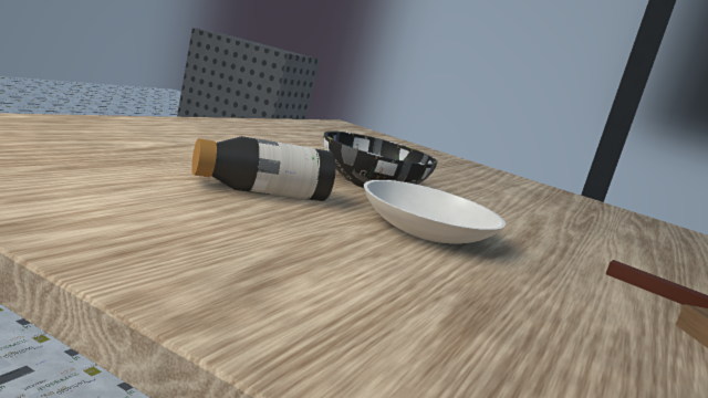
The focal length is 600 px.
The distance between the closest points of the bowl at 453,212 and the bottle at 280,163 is 0.025 m.
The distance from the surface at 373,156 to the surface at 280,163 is 0.122 m.
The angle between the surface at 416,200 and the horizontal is 42 deg.
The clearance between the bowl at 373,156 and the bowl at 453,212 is 0.020 m.
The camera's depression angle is 14 deg.
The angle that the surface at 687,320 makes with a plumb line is 0 deg.
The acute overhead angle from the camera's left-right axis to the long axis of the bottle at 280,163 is 23 deg.
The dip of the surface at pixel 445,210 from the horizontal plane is 39 deg.
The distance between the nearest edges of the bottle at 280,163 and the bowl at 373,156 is 0.052 m.
